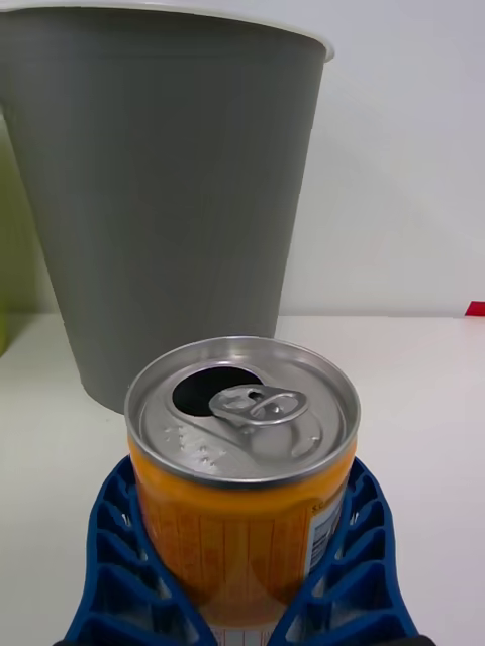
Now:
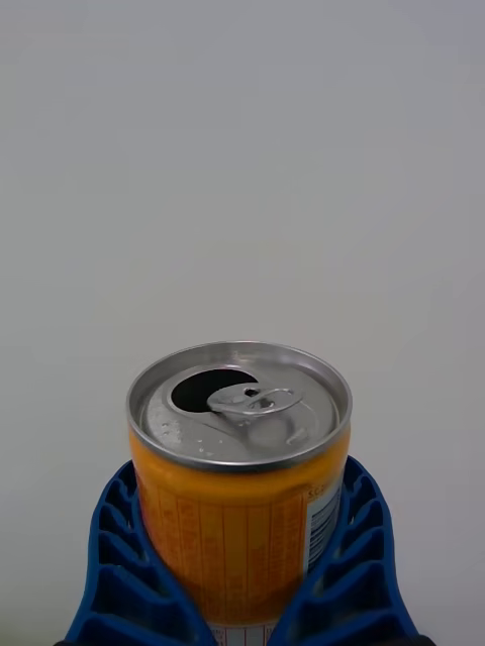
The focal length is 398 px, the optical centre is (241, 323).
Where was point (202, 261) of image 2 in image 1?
out of view
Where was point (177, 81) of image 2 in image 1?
out of view
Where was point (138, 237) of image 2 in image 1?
out of view
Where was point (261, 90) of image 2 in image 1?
out of view
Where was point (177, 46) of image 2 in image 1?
out of view
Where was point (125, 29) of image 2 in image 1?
out of view
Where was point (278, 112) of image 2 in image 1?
out of view
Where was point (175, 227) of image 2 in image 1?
out of view
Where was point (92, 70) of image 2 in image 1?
out of view
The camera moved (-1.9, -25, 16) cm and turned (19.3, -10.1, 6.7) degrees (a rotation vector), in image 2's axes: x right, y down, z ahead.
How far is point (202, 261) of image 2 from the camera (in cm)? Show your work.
Match in image 1: out of view, so can't triangulate
Depth by eye ≈ 25.2 cm
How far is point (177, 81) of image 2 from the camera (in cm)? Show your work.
Match in image 1: out of view, so can't triangulate
Depth by eye ≈ 24.3 cm
